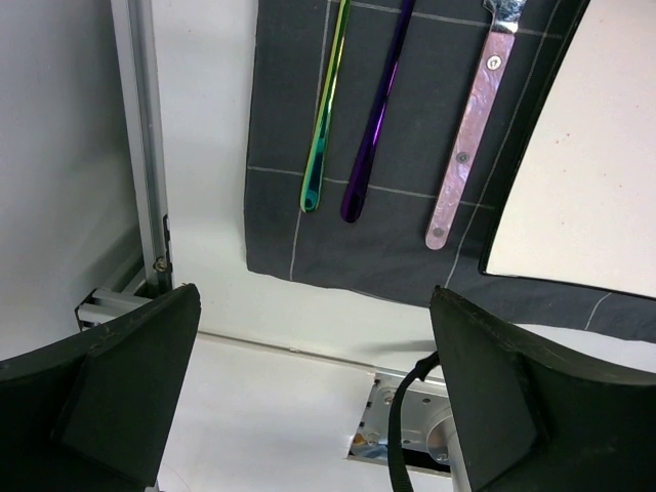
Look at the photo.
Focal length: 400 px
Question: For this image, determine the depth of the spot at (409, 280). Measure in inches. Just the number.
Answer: 10.1

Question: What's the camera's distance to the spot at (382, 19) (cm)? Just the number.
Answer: 18.2

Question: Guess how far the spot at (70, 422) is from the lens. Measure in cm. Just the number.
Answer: 7.6

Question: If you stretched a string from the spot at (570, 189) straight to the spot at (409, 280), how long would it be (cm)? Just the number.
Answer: 10.3

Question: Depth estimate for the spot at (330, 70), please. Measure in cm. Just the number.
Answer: 19.5

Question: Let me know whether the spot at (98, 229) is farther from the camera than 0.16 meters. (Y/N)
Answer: Y

